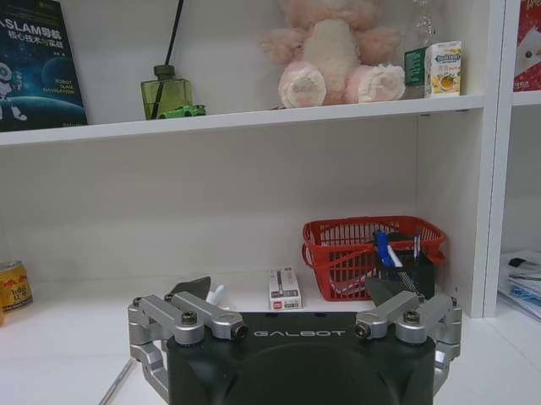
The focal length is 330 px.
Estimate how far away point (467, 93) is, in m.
0.494
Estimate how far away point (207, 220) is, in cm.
75.7
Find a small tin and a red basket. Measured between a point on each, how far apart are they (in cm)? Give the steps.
Small tin: pixel (15, 291), depth ≈ 66.5 cm
Red basket: pixel (339, 246), depth ≈ 56.5 cm
Gap across the image ≈ 63.8 cm
Depth gap = 66.5 − 56.5 = 10.0 cm
Total distance = √(gap across the image² + depth gap²) = √(63.8² + 10.0²) = 64.6 cm
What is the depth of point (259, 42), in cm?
58.3
